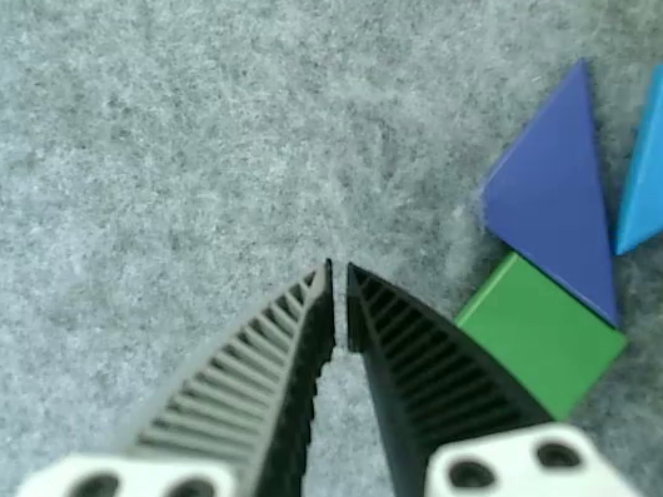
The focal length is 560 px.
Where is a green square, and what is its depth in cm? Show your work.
Position in the image: (542, 332)
Endpoints: (481, 287), (595, 381)
Span in pixels = √((595 − 481)² + (381 − 287)²) = 148 px
Physical span ≈ 3.5 cm
Depth = focal length × physical span / span in pixels = 560 × 3.5 / 148 = 13.2 cm
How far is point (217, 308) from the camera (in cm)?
15.6
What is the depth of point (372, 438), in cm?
15.3
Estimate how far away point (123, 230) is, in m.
0.16
